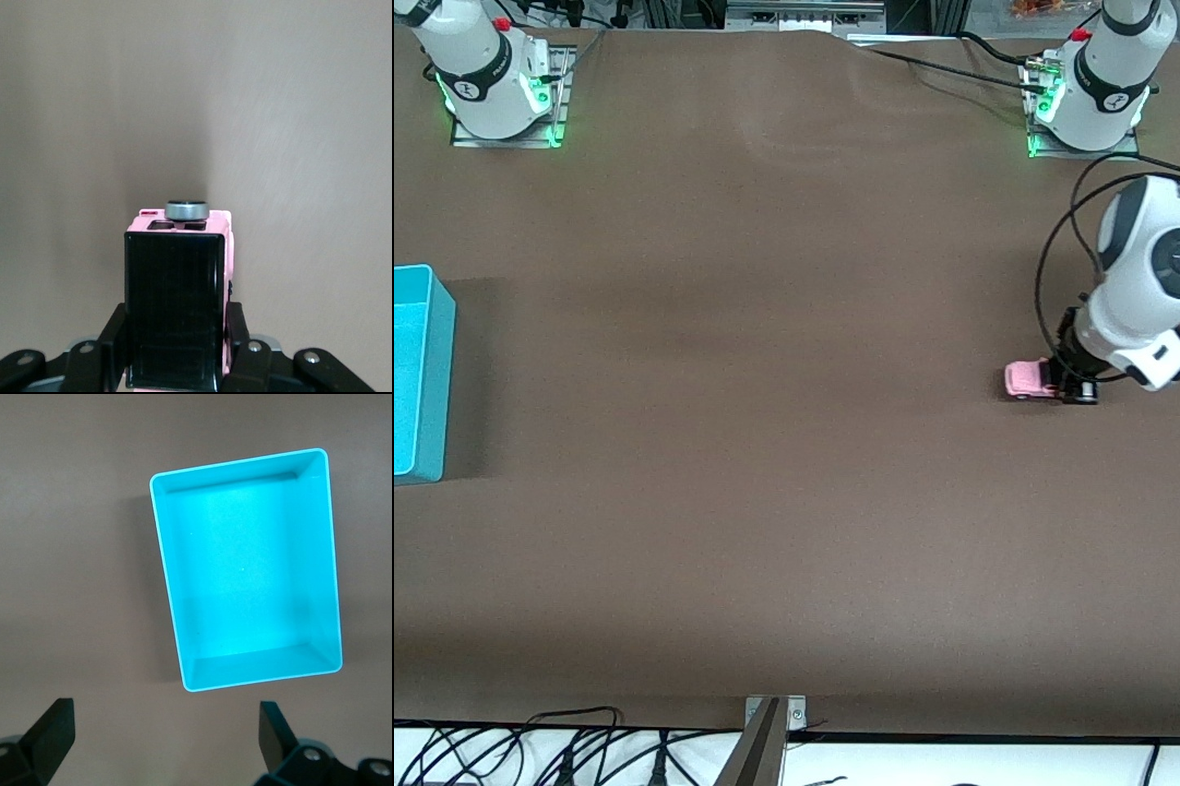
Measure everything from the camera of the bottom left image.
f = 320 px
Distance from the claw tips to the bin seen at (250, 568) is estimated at 409mm.
